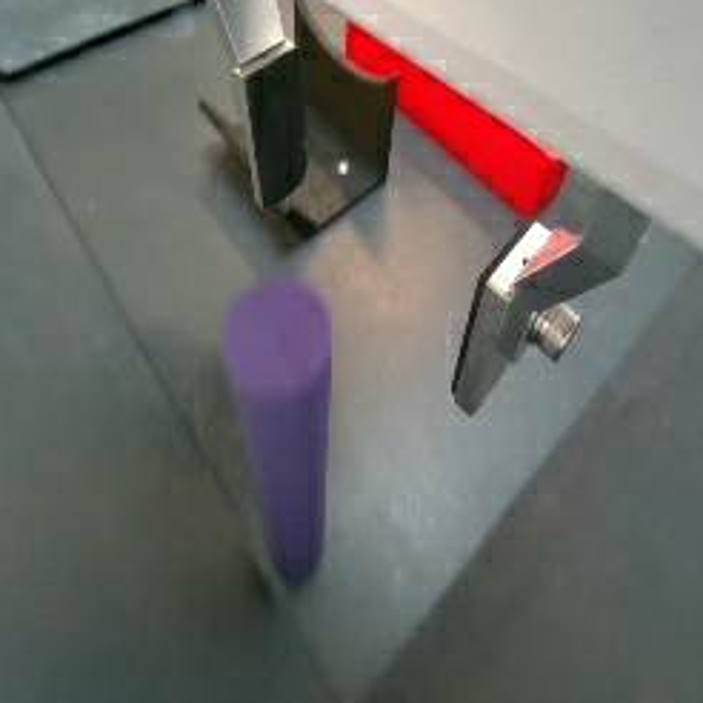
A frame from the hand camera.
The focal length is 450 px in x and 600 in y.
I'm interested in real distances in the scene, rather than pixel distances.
A straight line from pixel (638,570) to pixel (441,298) would be 18.4 cm long.
Of pixel (441,298) and pixel (638,570), nearest the camera position is pixel (638,570).
The distance separating pixel (355,378) and pixel (192,572) is roughly 13.8 cm.
The 3D distance between pixel (664,247) and pixel (144,115) comes to 46.4 cm.
In this image, the depth of pixel (192,572) is roughly 20.7 cm.
Seen from the camera, pixel (664,247) lies at a depth of 37.3 cm.
Between pixel (355,378) and pixel (144,115), the one that comes first in depth is pixel (355,378).
The photo places pixel (578,692) at a depth of 16.8 cm.
